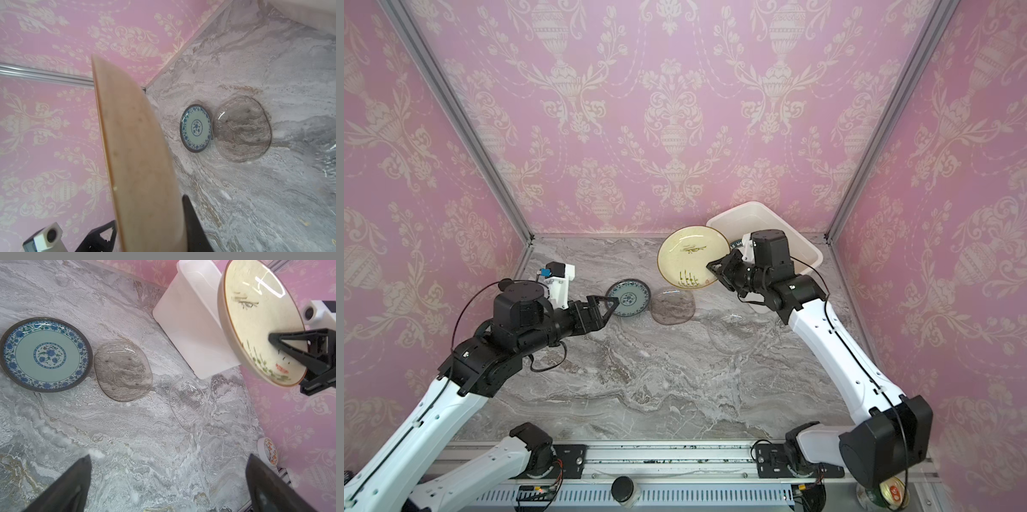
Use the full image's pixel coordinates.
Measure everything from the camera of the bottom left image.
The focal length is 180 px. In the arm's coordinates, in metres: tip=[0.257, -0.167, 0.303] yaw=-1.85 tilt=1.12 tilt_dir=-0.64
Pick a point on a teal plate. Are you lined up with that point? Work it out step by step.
Teal plate: pixel (45, 354)
Going straight down, the gripper lands at: (62, 475)
Gap right in the picture ≈ -0.083 m
Gap up in the picture ≈ 0.192 m
Picture right, in the arm's axes = (cos(yaw), sin(yaw)) = (cos(-1.85), sin(-1.85)) = (-0.276, -0.961)
Picture up, in the arm's axes = (-sin(yaw), cos(yaw)) = (0.961, -0.276)
Move = gap right × picture right + gap up × picture up = -0.083 × (-0.276, -0.961) + 0.192 × (0.961, -0.276) = (0.207, 0.027) m
New position = tip + move = (0.257, -0.167) + (0.207, 0.027) = (0.464, -0.140) m
Distance to move = √(0.207² + 0.027²) = 0.209 m
Lined up (within 0.02 m)? 0.209 ≥ 0.02, so no
